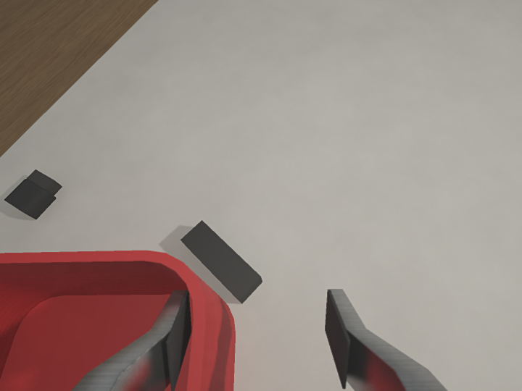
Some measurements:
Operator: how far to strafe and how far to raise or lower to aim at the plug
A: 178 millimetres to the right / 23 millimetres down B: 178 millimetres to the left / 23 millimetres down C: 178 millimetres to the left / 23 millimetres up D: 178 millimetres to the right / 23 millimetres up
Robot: C
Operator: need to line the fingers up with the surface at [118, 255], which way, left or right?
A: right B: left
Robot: B
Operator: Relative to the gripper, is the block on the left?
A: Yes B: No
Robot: A
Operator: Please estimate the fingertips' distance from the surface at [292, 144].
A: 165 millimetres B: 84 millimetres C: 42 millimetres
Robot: A
